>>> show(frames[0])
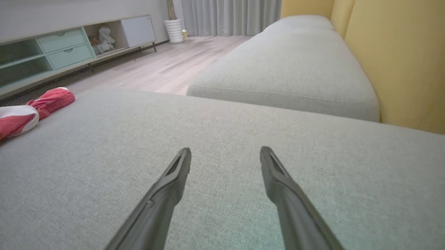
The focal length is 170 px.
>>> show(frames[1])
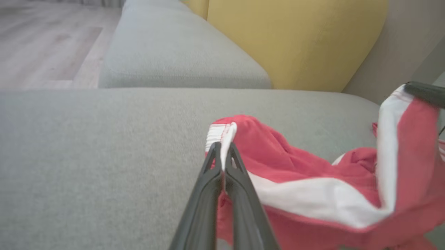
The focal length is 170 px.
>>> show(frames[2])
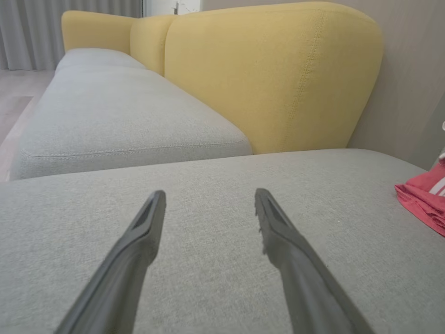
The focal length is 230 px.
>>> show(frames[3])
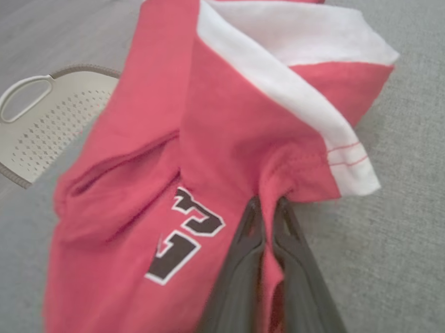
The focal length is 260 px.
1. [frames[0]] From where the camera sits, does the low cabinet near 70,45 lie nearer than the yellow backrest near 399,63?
no
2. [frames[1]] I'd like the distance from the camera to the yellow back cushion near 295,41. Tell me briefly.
0.572 m, roughly.
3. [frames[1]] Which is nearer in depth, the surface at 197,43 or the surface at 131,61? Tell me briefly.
The closer one is the surface at 131,61.
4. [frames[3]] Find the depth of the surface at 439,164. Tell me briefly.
About 0.102 m from the camera.
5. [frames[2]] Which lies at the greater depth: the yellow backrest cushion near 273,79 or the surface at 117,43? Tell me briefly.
It's the surface at 117,43.
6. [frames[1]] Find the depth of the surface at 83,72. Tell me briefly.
1.029 m, roughly.
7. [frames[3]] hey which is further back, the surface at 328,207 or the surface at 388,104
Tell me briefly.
The surface at 388,104 is more distant.
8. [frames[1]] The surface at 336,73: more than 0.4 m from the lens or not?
yes
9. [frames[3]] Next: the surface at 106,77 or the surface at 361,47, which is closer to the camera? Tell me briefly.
The nearer one is the surface at 361,47.
